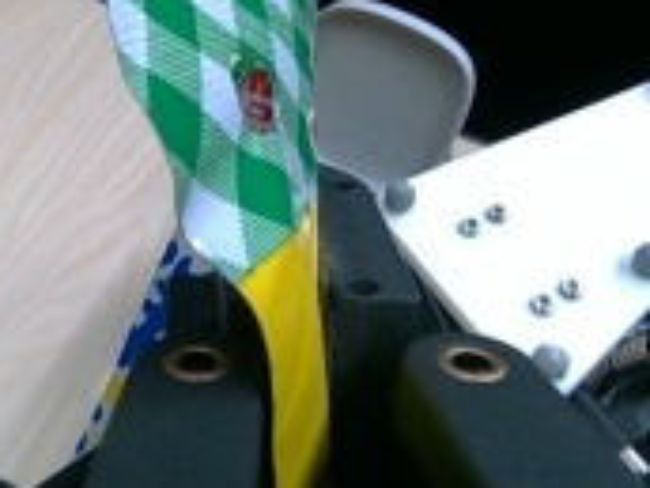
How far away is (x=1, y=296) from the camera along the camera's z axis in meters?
0.38

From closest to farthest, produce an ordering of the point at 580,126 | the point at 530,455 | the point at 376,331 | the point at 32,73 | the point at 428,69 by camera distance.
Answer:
the point at 530,455 → the point at 376,331 → the point at 580,126 → the point at 428,69 → the point at 32,73

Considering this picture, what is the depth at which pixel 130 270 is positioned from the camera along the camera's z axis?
424 mm

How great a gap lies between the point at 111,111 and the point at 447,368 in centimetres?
47.6

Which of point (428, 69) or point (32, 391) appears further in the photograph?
point (32, 391)

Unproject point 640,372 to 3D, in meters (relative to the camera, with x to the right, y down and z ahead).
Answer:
(0.132, 0.054, 0.376)

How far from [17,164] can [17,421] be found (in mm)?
171

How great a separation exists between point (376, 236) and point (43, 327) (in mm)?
317

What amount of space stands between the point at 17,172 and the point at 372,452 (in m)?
0.41

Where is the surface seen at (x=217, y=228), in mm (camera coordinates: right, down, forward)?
(-10, -1, 72)

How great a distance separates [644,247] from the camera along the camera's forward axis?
0.16 metres

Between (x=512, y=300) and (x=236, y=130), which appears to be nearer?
(x=236, y=130)

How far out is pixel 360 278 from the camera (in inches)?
3.52

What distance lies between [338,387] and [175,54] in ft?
0.12

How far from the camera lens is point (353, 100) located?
34.8 centimetres

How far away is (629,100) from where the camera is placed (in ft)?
0.63

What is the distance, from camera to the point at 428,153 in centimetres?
34.5

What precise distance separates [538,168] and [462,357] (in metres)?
0.11

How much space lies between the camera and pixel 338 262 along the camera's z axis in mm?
92

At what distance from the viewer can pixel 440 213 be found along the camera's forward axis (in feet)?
0.57

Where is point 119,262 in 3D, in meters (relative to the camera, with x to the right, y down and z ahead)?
(-0.109, 0.010, 0.425)

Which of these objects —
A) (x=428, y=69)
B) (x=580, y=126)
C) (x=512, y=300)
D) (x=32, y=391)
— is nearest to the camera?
(x=512, y=300)

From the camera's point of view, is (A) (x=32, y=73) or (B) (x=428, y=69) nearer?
(B) (x=428, y=69)
